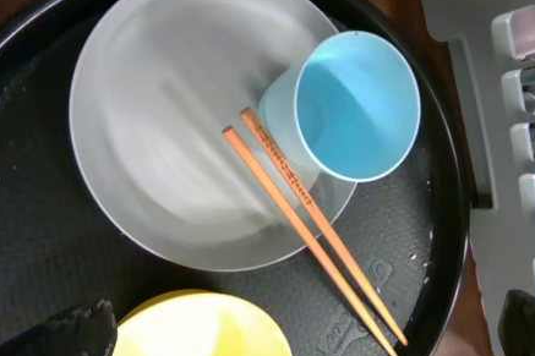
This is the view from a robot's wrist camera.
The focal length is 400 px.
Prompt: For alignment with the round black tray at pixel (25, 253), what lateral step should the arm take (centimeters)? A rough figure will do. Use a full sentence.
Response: Lining my fingers up with the round black tray at pixel (25, 253) takes a sideways move of 16 centimeters left.

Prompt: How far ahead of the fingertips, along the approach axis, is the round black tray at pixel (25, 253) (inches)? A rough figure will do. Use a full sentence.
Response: Depth-wise, along the approach, the round black tray at pixel (25, 253) lies in front of the fingers by 4 inches.

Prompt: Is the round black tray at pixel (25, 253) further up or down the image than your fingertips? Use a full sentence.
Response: The round black tray at pixel (25, 253) is further up in the image.

